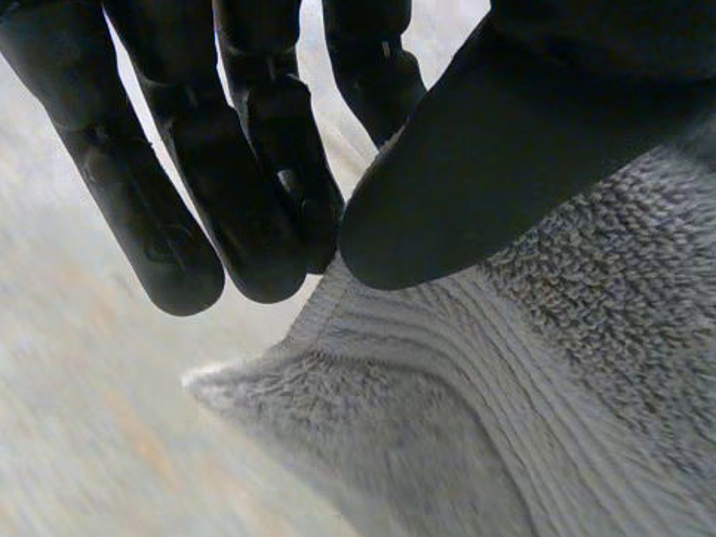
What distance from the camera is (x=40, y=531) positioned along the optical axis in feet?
1.675

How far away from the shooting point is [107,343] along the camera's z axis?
0.575m

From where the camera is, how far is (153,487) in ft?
1.710

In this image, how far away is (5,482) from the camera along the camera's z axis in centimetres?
52.8

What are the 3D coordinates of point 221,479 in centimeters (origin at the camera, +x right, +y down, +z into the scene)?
(-12.6, 19.5, 52.2)

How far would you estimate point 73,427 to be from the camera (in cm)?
54.5

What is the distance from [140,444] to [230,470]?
0.092 m

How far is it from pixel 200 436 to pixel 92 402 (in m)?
0.116

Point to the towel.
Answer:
[608, 465]

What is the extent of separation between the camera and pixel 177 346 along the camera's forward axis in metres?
0.570

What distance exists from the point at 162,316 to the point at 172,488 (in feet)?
0.554

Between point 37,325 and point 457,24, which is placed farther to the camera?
point 457,24

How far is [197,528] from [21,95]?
1.781 ft

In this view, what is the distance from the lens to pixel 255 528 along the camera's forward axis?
50.5cm

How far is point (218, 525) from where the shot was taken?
1.664 feet

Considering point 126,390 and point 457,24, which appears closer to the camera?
point 126,390

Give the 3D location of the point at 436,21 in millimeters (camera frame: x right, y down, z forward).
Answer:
(93, -294, 715)
